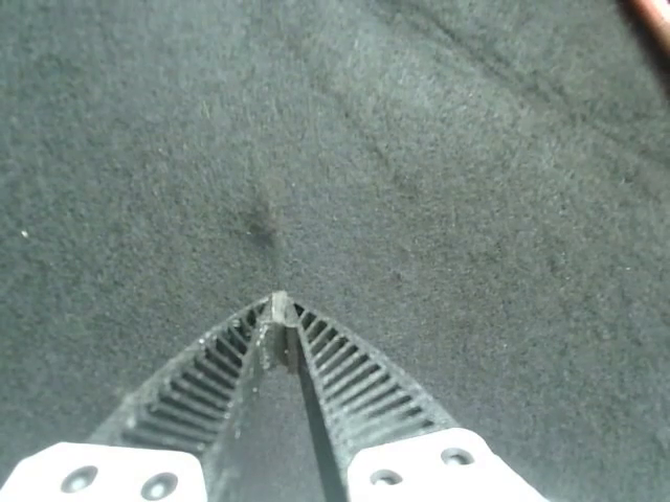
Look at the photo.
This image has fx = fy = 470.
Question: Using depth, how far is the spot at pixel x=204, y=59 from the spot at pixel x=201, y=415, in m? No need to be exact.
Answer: 0.11 meters

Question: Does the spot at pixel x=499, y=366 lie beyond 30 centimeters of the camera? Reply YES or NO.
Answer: NO

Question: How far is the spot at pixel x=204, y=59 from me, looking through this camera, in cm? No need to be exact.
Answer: 15 centimeters

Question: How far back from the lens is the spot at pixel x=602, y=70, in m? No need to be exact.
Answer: 0.18 meters

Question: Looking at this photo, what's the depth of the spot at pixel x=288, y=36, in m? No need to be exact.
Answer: 0.16 meters

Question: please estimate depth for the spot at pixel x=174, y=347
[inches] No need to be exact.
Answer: 6 inches

